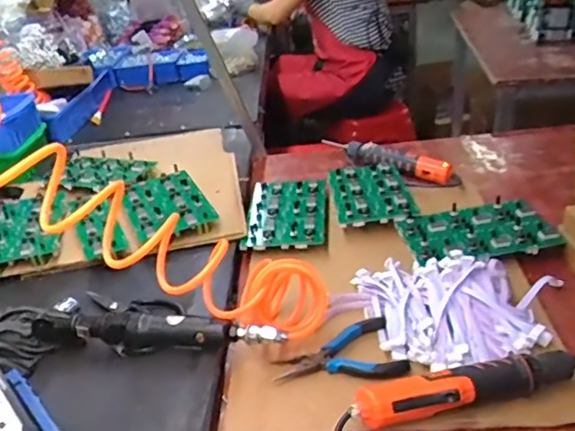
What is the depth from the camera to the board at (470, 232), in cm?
82.8
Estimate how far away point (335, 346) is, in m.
0.64
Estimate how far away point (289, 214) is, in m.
0.92
